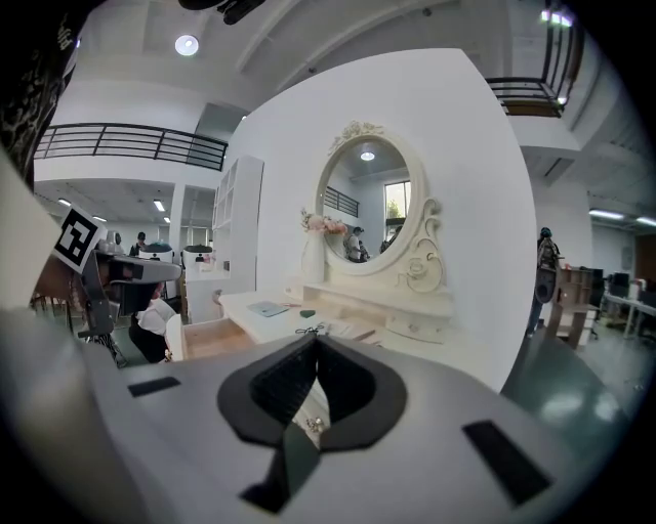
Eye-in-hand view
From the viewpoint of this photo, point [222, 284] is 1161 mm away.
From the viewpoint of this photo, point [369, 156] is 596 mm away.
From the viewpoint of this photo, point [218, 257] is 1690 mm away.
From the viewpoint of this photo, point [407, 239] is 476 mm away.
From the viewpoint of this photo, point [373, 166] is 591 mm away.
From the viewpoint of this photo, point [455, 200] is 374 mm away.
The photo places point [416, 156] at a depth of 435 mm.
